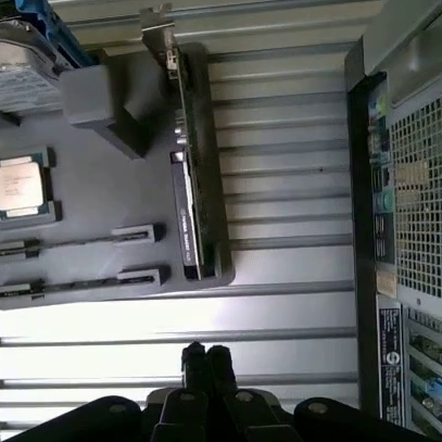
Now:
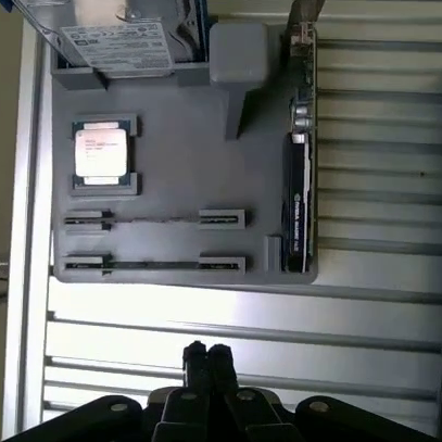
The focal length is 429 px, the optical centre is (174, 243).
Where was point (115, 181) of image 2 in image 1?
[35, 211]
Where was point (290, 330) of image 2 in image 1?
[216, 330]
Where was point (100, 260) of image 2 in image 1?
[28, 286]
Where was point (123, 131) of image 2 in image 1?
[36, 164]
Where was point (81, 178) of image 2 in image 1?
[4, 212]
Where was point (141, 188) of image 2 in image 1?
[61, 214]
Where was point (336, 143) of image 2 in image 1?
[238, 150]
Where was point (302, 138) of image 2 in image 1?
[181, 156]
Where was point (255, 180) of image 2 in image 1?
[164, 195]
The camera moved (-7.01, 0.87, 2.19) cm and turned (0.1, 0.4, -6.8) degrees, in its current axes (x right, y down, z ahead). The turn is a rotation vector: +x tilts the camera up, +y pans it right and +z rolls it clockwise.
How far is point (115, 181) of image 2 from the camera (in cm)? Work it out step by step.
Match in image 1: (35, 211)
Lens distortion: small
Without the rotation = (35, 211) rotated by (-0.1, -0.4, 6.8) degrees = (36, 195)
Parallax in x = 36 − 115 = -79 px
Pixels from centre = 36 − 174 = -138 px
Depth = (focal length × move right − pixels from centre × move ahead) / parallax = (429 × (-7.01) − (-138) × 2.19) / (-79) = (-3007.29 − (-302.22)) / (-79) = -2705.07 / (-79) = 34.2 cm
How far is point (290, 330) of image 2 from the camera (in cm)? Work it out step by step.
Match in image 1: (216, 330)
Lens distortion: small
Without the rotation = (216, 330) rotated by (-0.1, -0.4, 6.8) degrees = (202, 335)
Parallax in x = 202 − 290 = -88 px
Pixels from centre = 202 − 174 = 28 px
Depth = (focal length × move right − pixels from centre × move ahead) / parallax = (429 × (-7.01) − 28 × 2.19) / (-88) = (-3007.29 − 61.32) / (-88) = -3068.61 / (-88) = 34.9 cm
